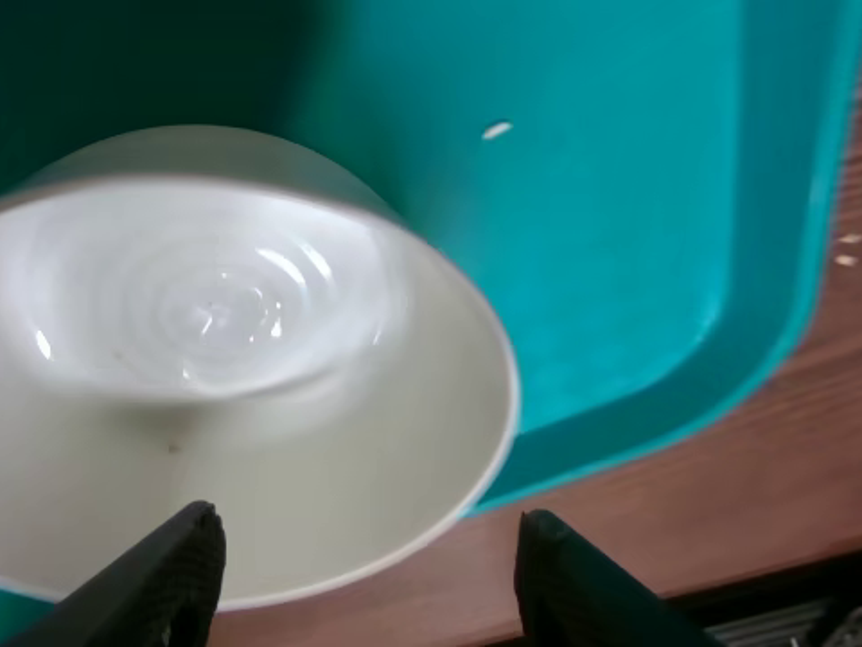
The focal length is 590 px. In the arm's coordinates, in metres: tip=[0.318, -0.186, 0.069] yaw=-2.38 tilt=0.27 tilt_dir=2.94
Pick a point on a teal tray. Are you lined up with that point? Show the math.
Teal tray: at (631, 216)
Spot straight below the gripper: (329, 298)
Error right in the picture ≈ 0.077 m
Error up in the picture ≈ 0.016 m
Picture right, in the arm's axes = (cos(yaw), sin(yaw)) = (cos(-2.38), sin(-2.38)) = (-0.724, -0.690)
Picture up, in the arm's axes = (-sin(yaw), cos(yaw)) = (0.690, -0.724)
Move = error right · picture right + error up · picture up = 0.077 · (-0.724, -0.690) + 0.016 · (0.690, -0.724) = (-0.045, -0.065) m
Target = tip + move = (0.318, -0.186) + (-0.045, -0.065) = (0.273, -0.251) m
Distance to move = √((-0.045)² + (-0.065)²) = 0.079 m
Lined up (within 0.02 m)? 0.079 ≥ 0.02, so no
